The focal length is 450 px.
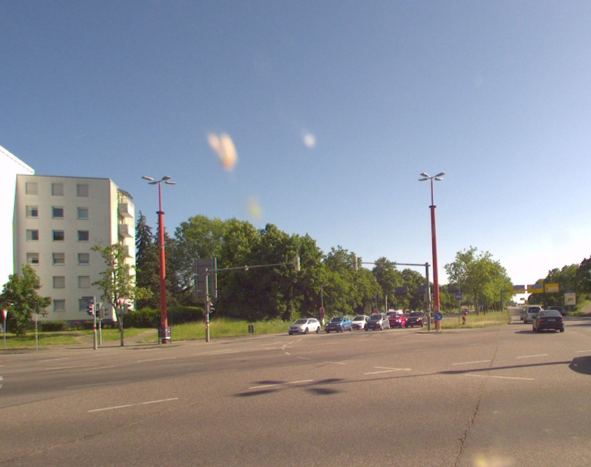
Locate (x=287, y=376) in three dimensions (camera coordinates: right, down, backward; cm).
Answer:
(-13, 335, -1065)

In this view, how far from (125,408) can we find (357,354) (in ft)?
31.1

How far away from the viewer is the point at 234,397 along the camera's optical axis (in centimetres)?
816

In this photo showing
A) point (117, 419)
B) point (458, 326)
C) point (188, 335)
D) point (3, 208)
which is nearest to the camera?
point (117, 419)

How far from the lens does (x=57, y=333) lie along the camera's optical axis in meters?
48.8

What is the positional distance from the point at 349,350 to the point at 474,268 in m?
56.4

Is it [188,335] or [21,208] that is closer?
[188,335]

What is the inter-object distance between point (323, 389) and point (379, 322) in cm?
3269

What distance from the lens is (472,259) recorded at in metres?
68.2

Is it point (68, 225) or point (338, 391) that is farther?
point (68, 225)

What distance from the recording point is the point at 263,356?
1708 cm

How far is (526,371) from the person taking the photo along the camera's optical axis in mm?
9538

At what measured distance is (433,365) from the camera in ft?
37.4

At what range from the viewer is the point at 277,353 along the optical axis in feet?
59.8

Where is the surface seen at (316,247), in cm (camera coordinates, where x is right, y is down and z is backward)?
(338, 200, -6326)

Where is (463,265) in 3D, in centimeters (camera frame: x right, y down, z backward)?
(2655, 476, -6811)

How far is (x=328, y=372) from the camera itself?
11.0m

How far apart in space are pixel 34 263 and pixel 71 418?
2334 inches

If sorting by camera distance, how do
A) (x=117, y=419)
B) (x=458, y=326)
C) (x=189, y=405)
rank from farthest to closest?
(x=458, y=326) > (x=189, y=405) > (x=117, y=419)

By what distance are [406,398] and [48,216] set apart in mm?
62211

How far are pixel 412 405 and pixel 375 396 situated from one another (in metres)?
0.94

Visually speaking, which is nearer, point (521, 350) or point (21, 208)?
point (521, 350)

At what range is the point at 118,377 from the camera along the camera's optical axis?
1299cm
